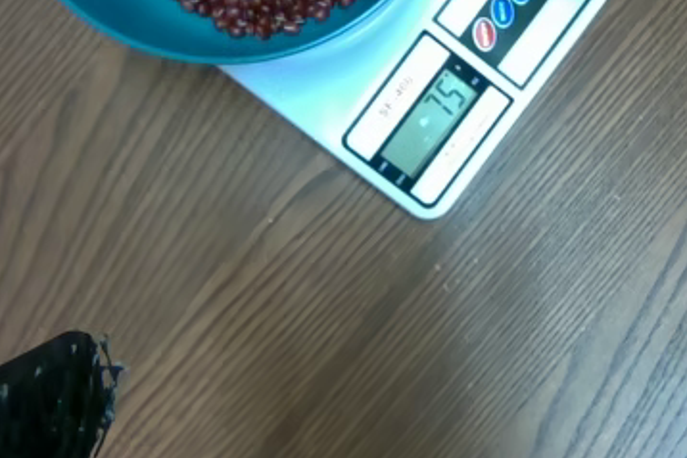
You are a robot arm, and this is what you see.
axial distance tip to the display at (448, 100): 0.209 m
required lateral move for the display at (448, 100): right
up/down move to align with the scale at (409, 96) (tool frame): down: 0.037 m
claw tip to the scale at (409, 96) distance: 0.211 m
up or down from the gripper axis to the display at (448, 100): down
